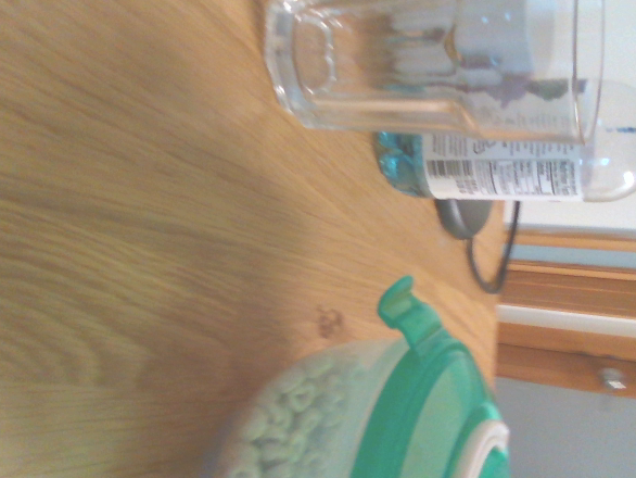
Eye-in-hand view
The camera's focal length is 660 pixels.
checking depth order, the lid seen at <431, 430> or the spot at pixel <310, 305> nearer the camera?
lid seen at <431, 430>

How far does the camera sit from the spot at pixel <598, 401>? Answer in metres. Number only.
1.756

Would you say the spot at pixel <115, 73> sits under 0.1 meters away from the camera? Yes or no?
No

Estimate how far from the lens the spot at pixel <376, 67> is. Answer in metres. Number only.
0.275

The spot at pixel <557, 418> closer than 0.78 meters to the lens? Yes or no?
No

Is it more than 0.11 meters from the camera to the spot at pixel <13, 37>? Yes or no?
Yes

